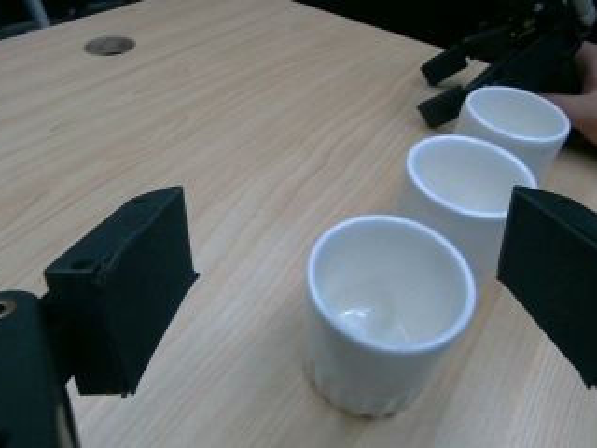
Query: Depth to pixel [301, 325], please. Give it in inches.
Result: 8.3
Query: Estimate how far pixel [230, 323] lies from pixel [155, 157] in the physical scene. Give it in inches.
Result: 6.1
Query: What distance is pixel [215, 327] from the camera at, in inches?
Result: 8.3
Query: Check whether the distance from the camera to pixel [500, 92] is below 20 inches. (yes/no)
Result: Yes
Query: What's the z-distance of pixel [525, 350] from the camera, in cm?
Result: 20.5
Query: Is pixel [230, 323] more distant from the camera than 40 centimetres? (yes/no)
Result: No
